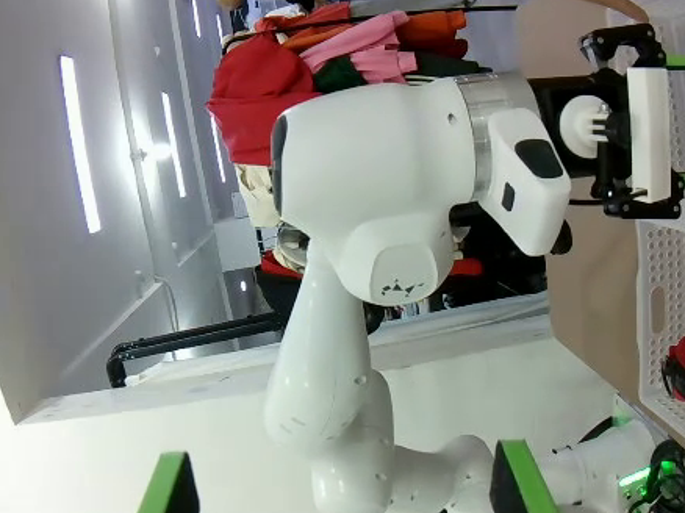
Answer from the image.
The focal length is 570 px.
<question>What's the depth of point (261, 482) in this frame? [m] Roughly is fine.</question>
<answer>The estimated depth of point (261, 482) from the camera is 1.9 m.</answer>
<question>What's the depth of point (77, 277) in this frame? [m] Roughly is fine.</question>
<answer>The estimated depth of point (77, 277) from the camera is 2.7 m.</answer>
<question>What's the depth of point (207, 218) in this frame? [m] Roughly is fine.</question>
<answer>The estimated depth of point (207, 218) from the camera is 4.9 m.</answer>
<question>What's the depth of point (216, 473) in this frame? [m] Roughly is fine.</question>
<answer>The estimated depth of point (216, 473) from the camera is 1.9 m.</answer>
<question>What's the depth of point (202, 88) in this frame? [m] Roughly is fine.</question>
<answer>The estimated depth of point (202, 88) from the camera is 5.4 m.</answer>
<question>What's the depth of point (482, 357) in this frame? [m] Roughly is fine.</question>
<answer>The estimated depth of point (482, 357) from the camera is 2.0 m.</answer>
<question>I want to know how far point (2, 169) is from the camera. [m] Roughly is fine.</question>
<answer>The distance between the lens and point (2, 169) is 2.1 m.</answer>
